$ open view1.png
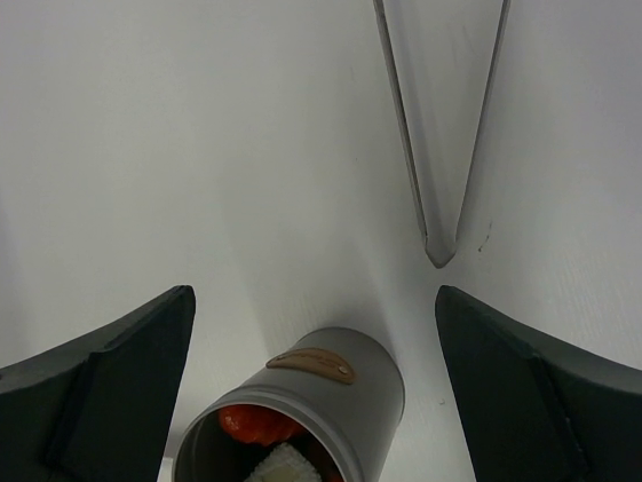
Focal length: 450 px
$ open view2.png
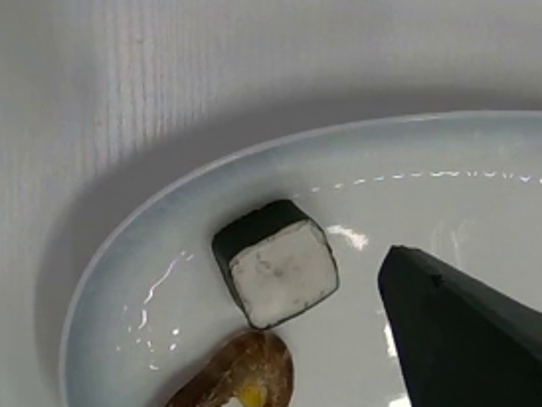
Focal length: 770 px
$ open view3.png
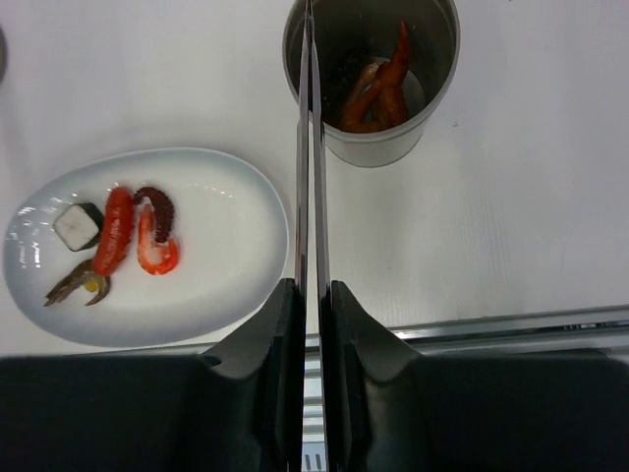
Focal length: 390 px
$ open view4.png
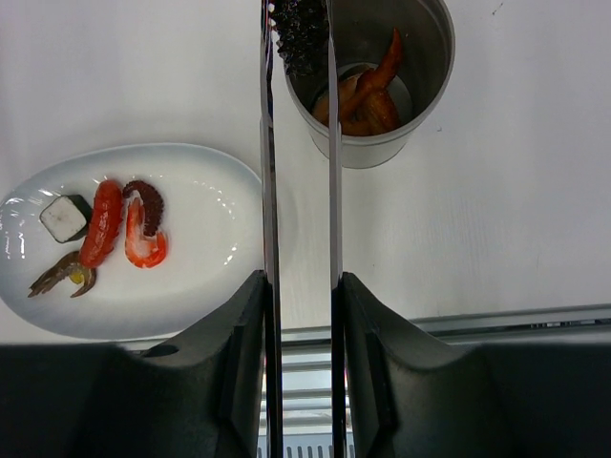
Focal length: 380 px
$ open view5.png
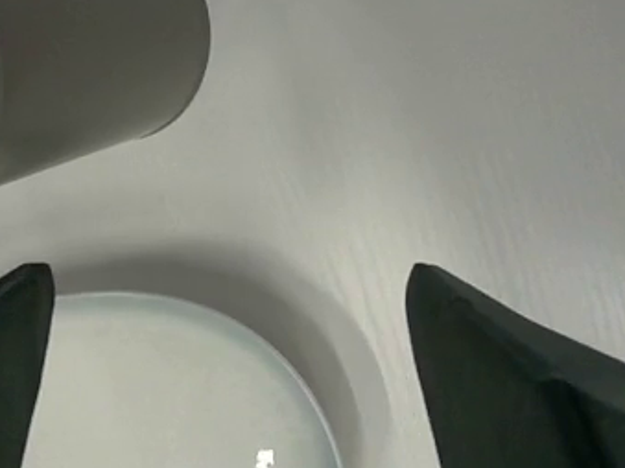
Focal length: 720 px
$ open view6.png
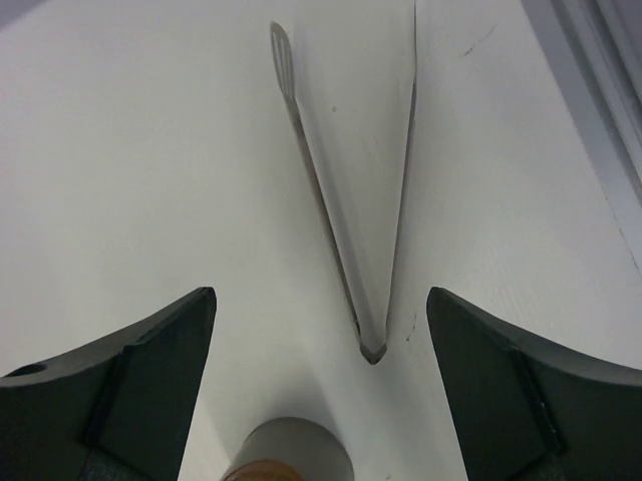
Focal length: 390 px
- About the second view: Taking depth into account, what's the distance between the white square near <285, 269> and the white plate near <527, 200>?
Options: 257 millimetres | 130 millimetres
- 130 millimetres
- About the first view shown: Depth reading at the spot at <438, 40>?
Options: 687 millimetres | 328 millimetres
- 328 millimetres
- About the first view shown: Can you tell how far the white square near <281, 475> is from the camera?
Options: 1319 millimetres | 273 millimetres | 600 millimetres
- 273 millimetres
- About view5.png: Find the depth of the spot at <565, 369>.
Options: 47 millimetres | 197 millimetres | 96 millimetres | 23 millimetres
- 96 millimetres
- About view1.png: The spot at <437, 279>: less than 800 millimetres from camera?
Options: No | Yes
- Yes
